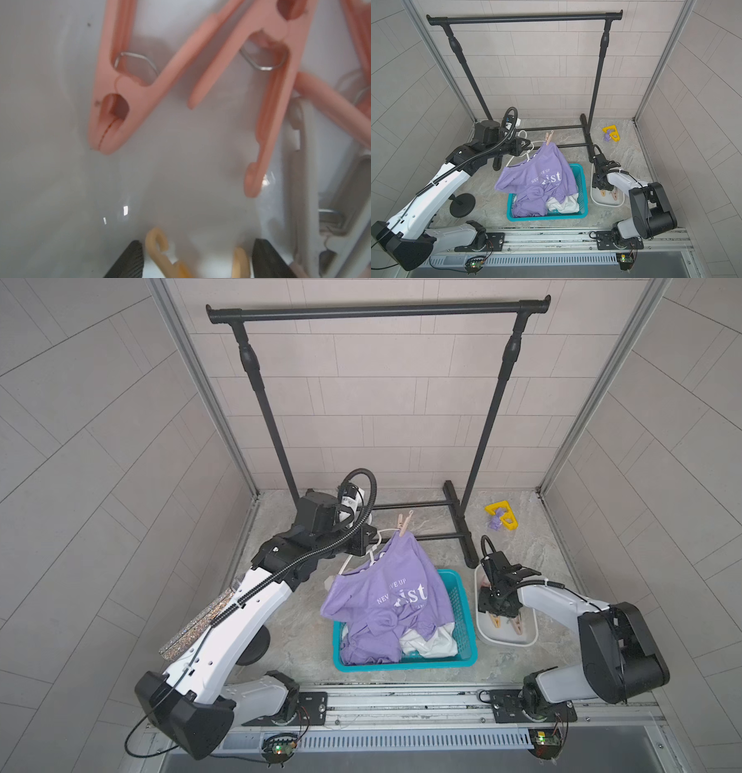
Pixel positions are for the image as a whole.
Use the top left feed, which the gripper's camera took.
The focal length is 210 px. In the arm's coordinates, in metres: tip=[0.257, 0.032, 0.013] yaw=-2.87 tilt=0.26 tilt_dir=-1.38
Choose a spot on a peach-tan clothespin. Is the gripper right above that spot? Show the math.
Peach-tan clothespin: pixel (167, 261)
Going straight down, the gripper lands at: (199, 246)
Gap right in the picture ≈ -0.014 m
Gap up in the picture ≈ -0.001 m
Picture right, in the arm's axes = (cos(yaw), sin(yaw)) = (cos(-2.87), sin(-2.87)) = (-0.963, -0.268)
Picture up, in the arm's axes = (-sin(yaw), cos(yaw)) = (0.268, -0.963)
Move = gap right × picture right + gap up × picture up = -0.014 × (-0.963, -0.268) + (-0.001) × (0.268, -0.963) = (0.013, 0.005) m
New position = tip + move = (0.257, 0.032) + (0.013, 0.005) = (0.270, 0.037) m
Length of the move = √(0.013² + 0.005²) = 0.014 m
Lined up (within 0.02 m)? 0.014 < 0.02, so yes
